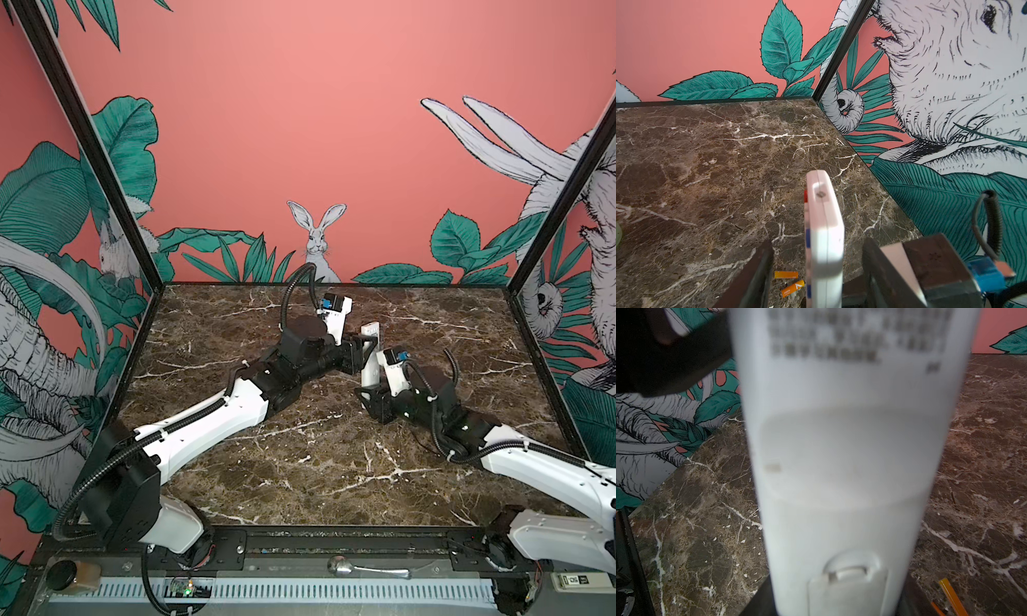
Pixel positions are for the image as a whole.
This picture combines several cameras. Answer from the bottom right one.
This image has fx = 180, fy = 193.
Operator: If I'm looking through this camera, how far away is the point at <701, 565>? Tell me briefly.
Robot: Maybe 329 mm.
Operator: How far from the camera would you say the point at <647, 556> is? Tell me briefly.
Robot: It's about 398 mm away.
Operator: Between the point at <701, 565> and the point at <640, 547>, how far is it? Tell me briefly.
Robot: I'd say 206 mm.
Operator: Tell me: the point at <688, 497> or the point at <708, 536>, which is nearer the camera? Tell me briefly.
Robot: The nearer one is the point at <708, 536>.
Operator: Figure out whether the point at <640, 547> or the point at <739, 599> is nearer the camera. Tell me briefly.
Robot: The point at <739, 599> sits closer.
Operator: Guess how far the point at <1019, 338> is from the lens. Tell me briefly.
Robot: That's 325 mm.
